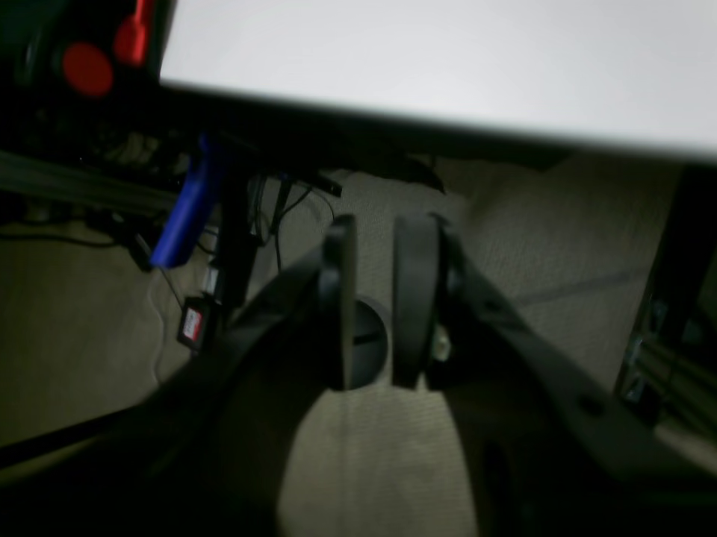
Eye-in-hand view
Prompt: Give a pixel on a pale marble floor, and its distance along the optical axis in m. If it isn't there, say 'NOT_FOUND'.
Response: NOT_FOUND

Prompt: From where the camera stands, is the point at 201,39 or the point at 579,82 closer?
Response: The point at 579,82.

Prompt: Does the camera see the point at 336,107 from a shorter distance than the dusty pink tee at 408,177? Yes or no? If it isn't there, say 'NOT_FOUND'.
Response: NOT_FOUND

Prompt: Please report the distance between the lens and the carpeted floor at 541,224. Use m. If it isn't there, say 'NOT_FOUND'.
Response: 0.637 metres.

